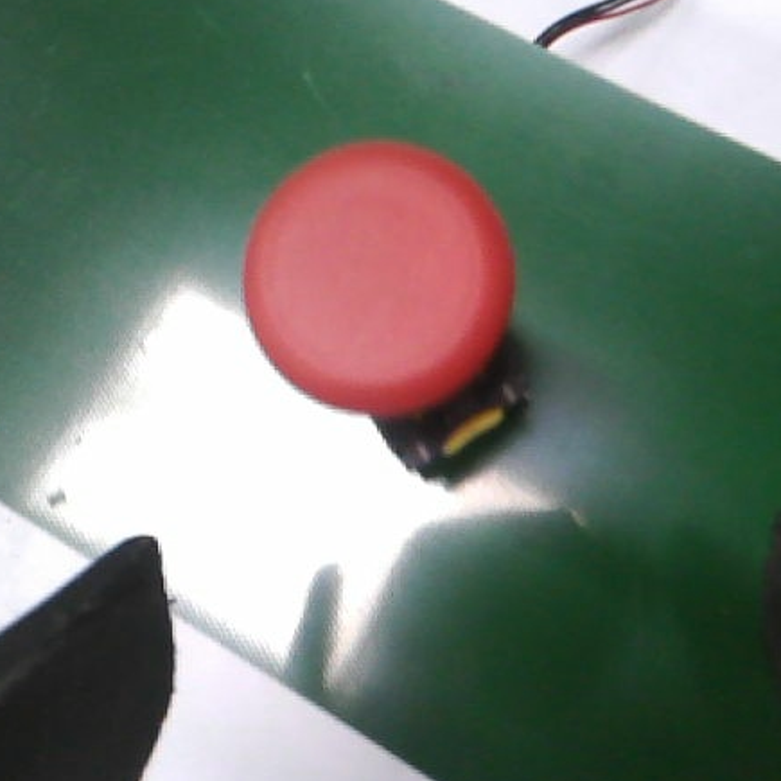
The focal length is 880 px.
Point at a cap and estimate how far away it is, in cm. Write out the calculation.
Location: (379, 277)
Edges: (284, 183), (477, 376)
Span in pixels = sqrt((477 - 284)**2 + (376 - 183)**2) = 273 px
Actual span ~ 3.7 cm
Depth = focal length * actual span / span in pixels = 880 * 3.7 / 273 = 11.9 cm
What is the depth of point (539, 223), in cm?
20.0
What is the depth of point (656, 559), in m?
0.184
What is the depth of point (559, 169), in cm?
20.2
